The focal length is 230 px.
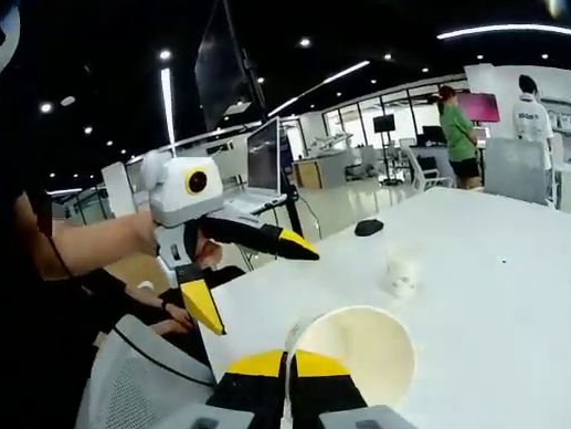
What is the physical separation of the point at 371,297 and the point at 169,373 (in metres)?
0.37

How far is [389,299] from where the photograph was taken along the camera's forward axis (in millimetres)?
380

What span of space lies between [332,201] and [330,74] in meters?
2.79

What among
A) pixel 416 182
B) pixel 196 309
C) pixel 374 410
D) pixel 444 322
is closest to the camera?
pixel 374 410

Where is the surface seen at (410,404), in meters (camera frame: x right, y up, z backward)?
(0.151, -0.220, -0.177)

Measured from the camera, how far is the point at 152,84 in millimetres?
2827

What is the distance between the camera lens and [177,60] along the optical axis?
7.939 ft

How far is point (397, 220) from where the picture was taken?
726 millimetres

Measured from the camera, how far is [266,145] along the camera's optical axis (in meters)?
0.74

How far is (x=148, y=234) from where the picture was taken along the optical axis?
24.7 cm

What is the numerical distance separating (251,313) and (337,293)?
0.18m

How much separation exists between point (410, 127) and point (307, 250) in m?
5.83

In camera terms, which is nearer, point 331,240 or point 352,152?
point 331,240

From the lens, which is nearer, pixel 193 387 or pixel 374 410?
pixel 374 410

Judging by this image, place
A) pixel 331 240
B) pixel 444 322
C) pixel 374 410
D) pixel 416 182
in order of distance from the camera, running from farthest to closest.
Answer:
pixel 416 182 > pixel 331 240 > pixel 444 322 > pixel 374 410

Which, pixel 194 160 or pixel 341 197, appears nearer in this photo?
pixel 194 160

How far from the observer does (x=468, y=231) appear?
52.3 centimetres

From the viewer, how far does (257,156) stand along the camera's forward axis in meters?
0.83

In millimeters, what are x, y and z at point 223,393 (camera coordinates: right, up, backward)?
(-22, -61, -61)

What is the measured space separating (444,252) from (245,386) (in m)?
0.57

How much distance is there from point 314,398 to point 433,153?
4.55 m

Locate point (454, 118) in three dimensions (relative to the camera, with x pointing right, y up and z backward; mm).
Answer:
(1586, 964, -1646)

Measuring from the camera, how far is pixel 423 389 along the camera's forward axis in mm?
188
